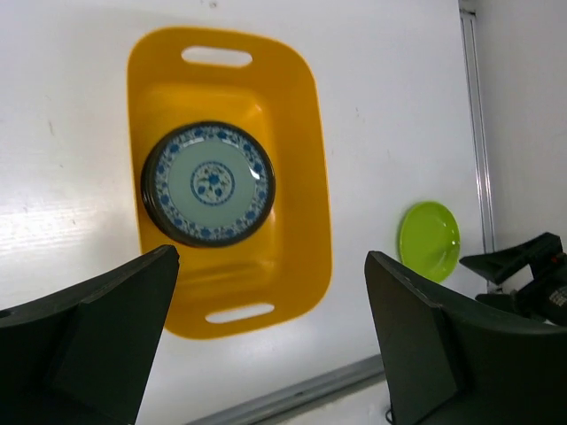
> Looking at the picture, what's the actual width of the blue-patterned plate seen at x=207, y=176?
The width of the blue-patterned plate seen at x=207, y=176 is 15.6 cm.
> What's the distance from my viewpoint to the orange plate seen at x=267, y=96?
The range from the camera to the orange plate seen at x=267, y=96 is 48.3 cm.
> Pick the farther one: the lime green plate seen at x=428, y=238 or the blue-patterned plate seen at x=207, y=176.
Seen from the camera, of the lime green plate seen at x=428, y=238 and the blue-patterned plate seen at x=207, y=176 the further one is the lime green plate.
> For the log: distance between the blue-patterned plate seen at x=207, y=176 and the orange plate seen at x=267, y=96?
The estimated distance from the orange plate seen at x=267, y=96 to the blue-patterned plate seen at x=207, y=176 is 15.0 cm.
